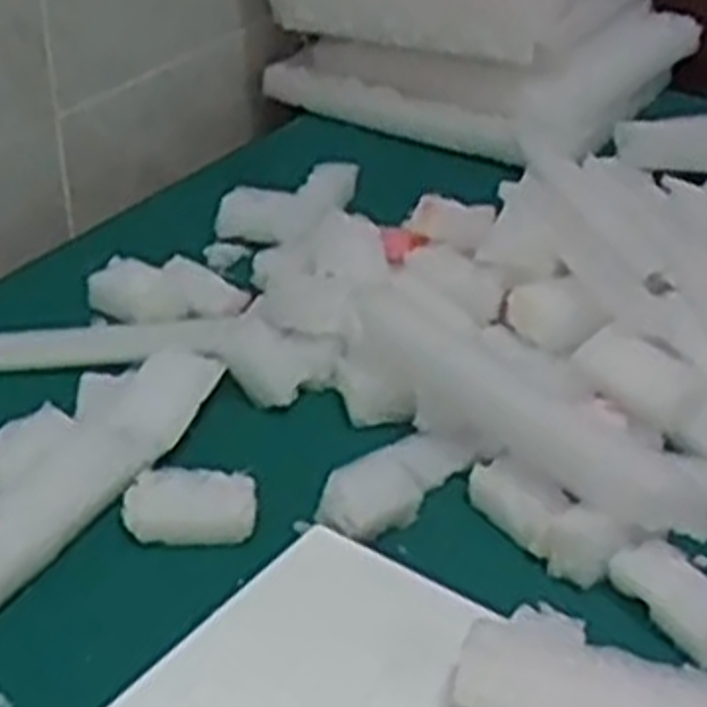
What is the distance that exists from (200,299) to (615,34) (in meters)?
0.333

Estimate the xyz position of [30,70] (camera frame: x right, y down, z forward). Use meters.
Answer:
(-0.185, -0.162, 0.758)

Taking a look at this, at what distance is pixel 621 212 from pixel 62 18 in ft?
1.099

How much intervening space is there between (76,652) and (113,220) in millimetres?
381

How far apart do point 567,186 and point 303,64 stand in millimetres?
249

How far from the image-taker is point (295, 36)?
0.885 metres

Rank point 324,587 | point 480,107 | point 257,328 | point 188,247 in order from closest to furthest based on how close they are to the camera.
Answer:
point 324,587 → point 257,328 → point 188,247 → point 480,107

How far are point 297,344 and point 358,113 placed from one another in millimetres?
286

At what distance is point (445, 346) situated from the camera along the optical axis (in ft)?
1.960

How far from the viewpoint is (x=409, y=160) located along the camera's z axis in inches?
32.70

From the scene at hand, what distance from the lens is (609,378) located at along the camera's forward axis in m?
0.596

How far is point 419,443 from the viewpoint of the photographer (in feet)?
2.005

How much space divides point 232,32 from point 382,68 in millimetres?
105

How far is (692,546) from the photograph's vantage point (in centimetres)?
53.2

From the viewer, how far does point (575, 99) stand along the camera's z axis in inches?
31.93

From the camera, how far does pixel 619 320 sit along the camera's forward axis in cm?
59.9

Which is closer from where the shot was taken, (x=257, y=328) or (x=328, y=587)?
(x=328, y=587)

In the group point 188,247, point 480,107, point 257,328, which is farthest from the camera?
point 480,107

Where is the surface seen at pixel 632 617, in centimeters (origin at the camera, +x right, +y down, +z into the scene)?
(11.0, 10.4, 53.7)

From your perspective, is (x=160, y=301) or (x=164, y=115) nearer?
(x=160, y=301)

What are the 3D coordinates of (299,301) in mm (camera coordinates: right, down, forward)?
(-27, -26, 661)

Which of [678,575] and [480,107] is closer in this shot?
[678,575]

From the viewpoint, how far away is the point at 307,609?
509mm
